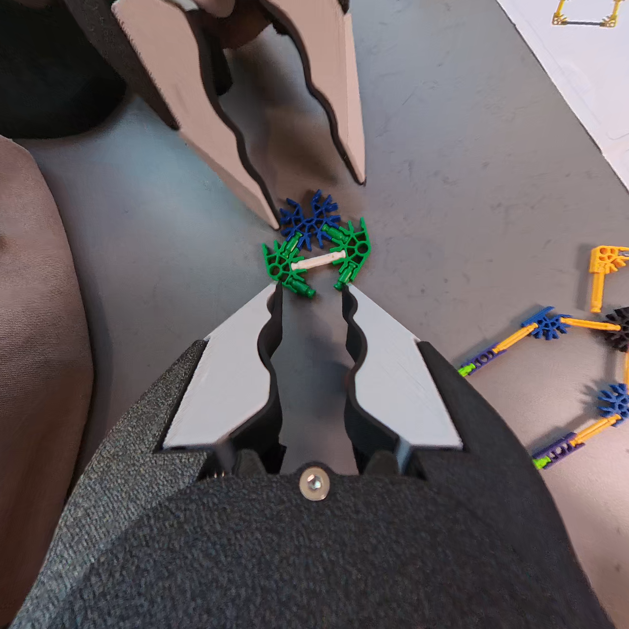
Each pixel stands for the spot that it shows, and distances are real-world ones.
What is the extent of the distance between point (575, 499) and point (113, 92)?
376 mm

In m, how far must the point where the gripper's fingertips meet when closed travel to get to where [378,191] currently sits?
0.073

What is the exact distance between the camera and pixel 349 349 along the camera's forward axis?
0.113 meters

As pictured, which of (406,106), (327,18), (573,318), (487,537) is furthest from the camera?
(406,106)

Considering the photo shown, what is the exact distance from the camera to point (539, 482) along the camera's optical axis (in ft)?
0.184

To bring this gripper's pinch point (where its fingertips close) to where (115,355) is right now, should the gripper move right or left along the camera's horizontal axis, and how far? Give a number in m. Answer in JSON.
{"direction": "left", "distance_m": 0.132}

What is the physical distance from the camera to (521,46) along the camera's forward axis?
157 mm

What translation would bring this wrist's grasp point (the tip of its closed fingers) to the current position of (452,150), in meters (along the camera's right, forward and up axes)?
(0.082, 0.004, 0.083)

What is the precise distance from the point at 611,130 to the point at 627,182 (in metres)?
0.031

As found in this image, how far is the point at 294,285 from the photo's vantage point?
0.156 m

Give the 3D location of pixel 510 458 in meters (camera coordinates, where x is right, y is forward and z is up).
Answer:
(0.045, 0.060, -0.033)

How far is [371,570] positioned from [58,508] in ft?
0.707

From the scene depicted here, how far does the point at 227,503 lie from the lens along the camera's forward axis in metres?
0.049

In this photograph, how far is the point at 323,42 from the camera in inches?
4.25

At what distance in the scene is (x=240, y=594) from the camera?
0.128 feet

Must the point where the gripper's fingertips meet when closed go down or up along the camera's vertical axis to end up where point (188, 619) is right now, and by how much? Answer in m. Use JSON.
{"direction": "down", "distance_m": 0.057}

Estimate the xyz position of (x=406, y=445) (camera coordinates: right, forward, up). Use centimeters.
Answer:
(2.2, 6.3, -3.1)

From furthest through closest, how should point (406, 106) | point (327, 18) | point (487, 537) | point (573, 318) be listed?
1. point (406, 106)
2. point (573, 318)
3. point (327, 18)
4. point (487, 537)

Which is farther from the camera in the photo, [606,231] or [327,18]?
[606,231]

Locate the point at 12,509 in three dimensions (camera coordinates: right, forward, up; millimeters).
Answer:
(-164, 143, -106)

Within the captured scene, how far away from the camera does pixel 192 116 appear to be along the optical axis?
4.66 inches

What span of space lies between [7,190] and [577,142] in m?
0.340

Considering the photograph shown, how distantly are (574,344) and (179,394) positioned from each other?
18.5cm

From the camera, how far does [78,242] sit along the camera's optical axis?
188 millimetres

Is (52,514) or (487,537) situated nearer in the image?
(487,537)

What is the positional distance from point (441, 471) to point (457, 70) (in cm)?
21.9

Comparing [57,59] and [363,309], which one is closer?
[363,309]
